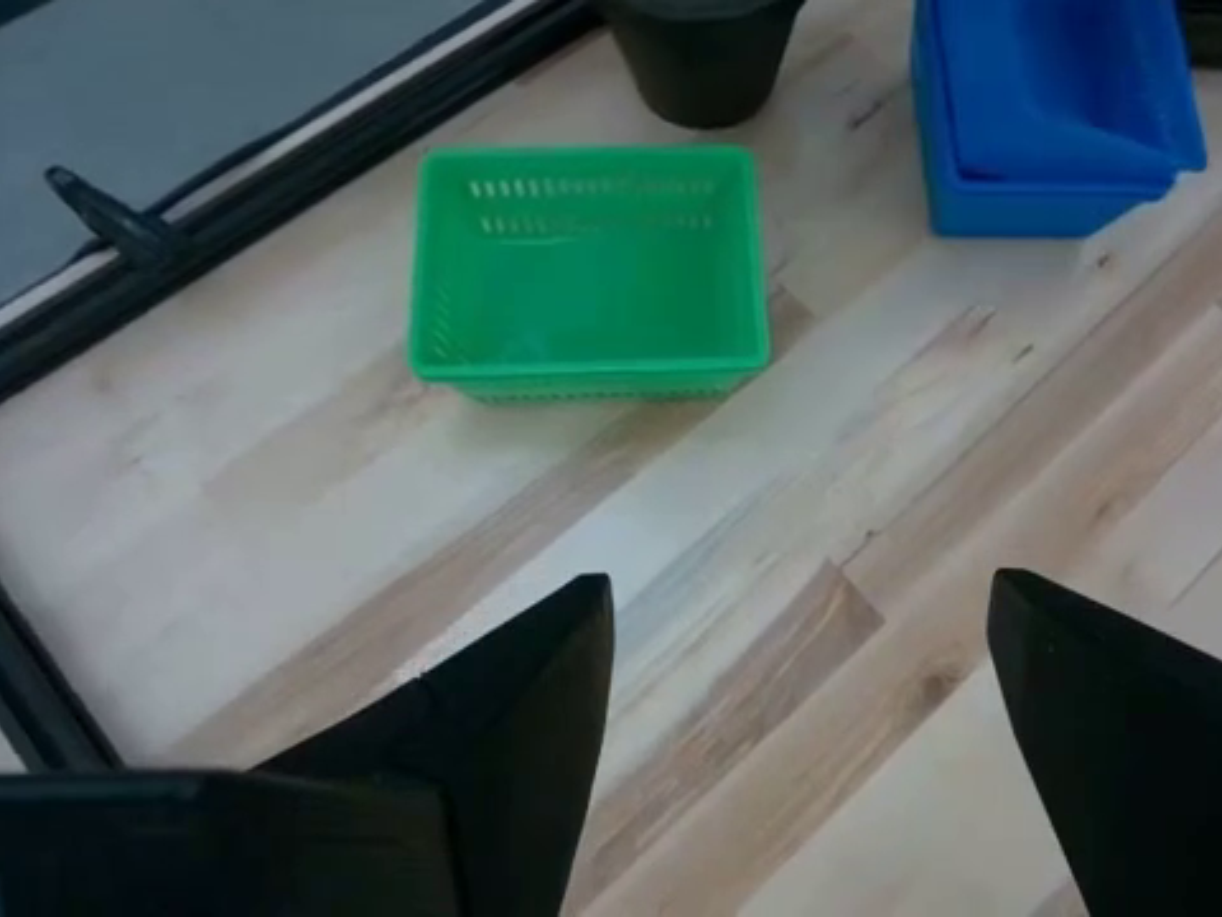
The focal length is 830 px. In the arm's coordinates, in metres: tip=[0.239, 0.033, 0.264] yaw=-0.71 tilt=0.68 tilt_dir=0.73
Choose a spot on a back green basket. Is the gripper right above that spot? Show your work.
Back green basket: pixel (591, 296)
Spot straight below the gripper: (690, 709)
Error right in the image: about -0.054 m
Error up in the image: about 0.204 m
Image right, in the arm's axes = (cos(yaw), sin(yaw)) = (cos(-0.71), sin(-0.71)) = (0.758, -0.652)
Image up, in the arm's axes = (-sin(yaw), cos(yaw)) = (0.652, 0.758)
Move = error right * image right + error up * image up = -0.054 * (0.758, -0.652) + 0.204 * (0.652, 0.758) = (0.092, 0.190) m
Goal = tip + move = (0.239, 0.033) + (0.092, 0.190) = (0.331, 0.223) m
Distance to move = sqrt(0.092^2 + 0.190^2) = 0.211 m
Lined up (within 0.02 m)? 0.211 >= 0.02, so no
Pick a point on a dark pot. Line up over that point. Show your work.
Dark pot: pixel (703, 47)
Spot straight below the gripper: (690, 709)
Error right in the image: about -0.001 m
Error up in the image: about 0.305 m
Image right, in the arm's axes = (cos(yaw), sin(yaw)) = (cos(-0.71), sin(-0.71)) = (0.758, -0.652)
Image up, in the arm's axes = (-sin(yaw), cos(yaw)) = (0.652, 0.758)
Move = error right * image right + error up * image up = -0.001 * (0.758, -0.652) + 0.305 * (0.652, 0.758) = (0.198, 0.232) m
Goal = tip + move = (0.239, 0.033) + (0.198, 0.232) = (0.437, 0.265) m
Distance to move = sqrt(0.198^2 + 0.232^2) = 0.305 m
Lined up before the move (within 0.02 m)? 0.305 >= 0.02, so no
